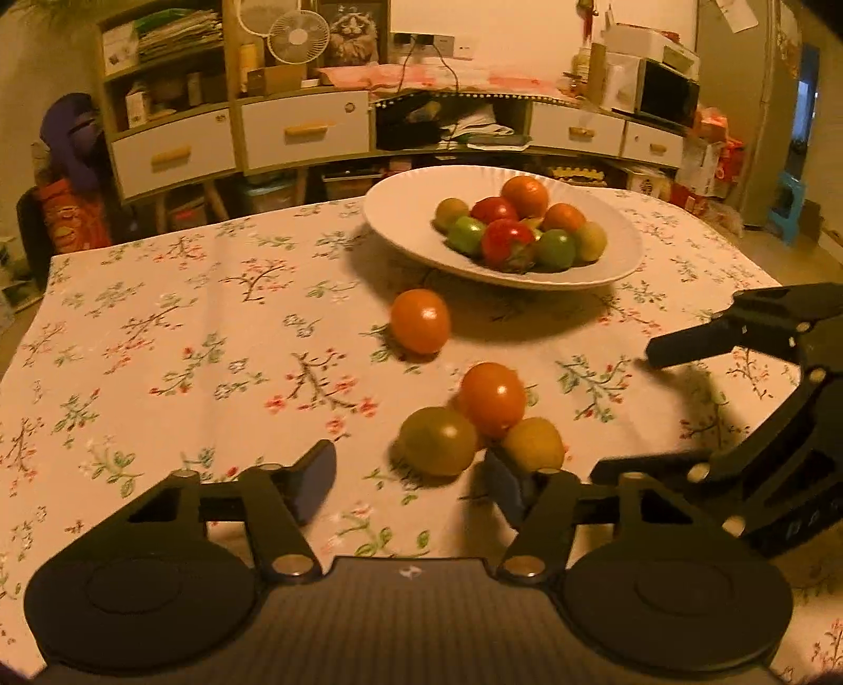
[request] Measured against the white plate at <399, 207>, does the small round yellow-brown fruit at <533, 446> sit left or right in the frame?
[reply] right
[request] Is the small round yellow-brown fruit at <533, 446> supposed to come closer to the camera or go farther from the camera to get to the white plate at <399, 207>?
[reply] farther
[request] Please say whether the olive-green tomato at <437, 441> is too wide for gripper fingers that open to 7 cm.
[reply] no
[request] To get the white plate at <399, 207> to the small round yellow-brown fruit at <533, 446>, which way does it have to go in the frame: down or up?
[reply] down
